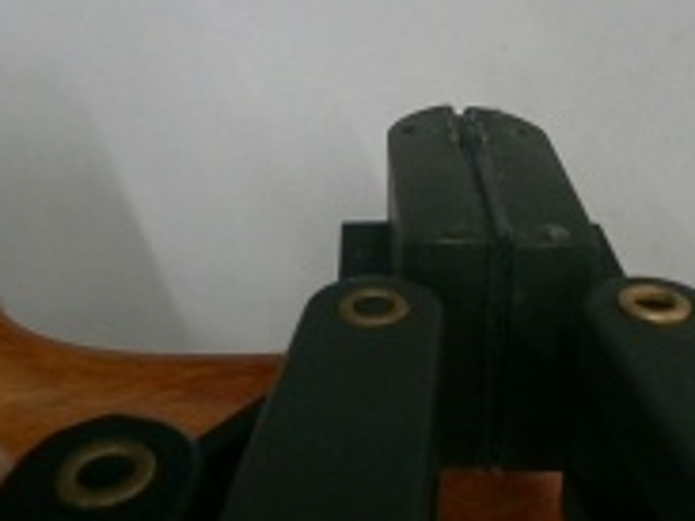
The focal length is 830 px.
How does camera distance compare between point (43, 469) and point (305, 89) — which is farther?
point (305, 89)

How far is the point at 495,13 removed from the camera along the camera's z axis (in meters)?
0.151

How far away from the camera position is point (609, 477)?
7.5cm

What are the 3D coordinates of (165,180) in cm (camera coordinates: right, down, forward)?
(-3.1, -1.4, 14.2)

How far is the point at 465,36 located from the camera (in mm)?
150

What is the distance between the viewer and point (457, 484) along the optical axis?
90 millimetres

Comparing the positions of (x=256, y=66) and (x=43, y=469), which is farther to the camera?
(x=256, y=66)

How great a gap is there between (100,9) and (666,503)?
5.22 inches

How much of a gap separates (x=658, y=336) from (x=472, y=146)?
36 mm

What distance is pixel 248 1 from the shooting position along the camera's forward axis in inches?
6.04

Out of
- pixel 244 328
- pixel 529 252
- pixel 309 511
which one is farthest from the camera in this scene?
pixel 244 328

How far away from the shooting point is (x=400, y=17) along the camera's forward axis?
0.152 meters

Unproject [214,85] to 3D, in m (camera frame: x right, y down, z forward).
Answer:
(-0.024, -0.031, 0.148)

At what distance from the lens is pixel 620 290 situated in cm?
7.7

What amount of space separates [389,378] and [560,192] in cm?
3.3

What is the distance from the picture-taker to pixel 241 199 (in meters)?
0.141

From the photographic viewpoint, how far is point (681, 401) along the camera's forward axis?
0.063 meters

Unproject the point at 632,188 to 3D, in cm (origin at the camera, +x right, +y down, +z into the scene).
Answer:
(4.9, -1.2, 13.9)

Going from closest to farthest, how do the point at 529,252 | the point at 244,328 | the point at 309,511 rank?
the point at 309,511 < the point at 529,252 < the point at 244,328

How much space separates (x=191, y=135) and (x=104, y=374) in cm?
5.2

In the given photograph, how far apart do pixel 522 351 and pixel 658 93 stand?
0.272 ft

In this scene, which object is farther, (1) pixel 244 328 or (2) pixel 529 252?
(1) pixel 244 328
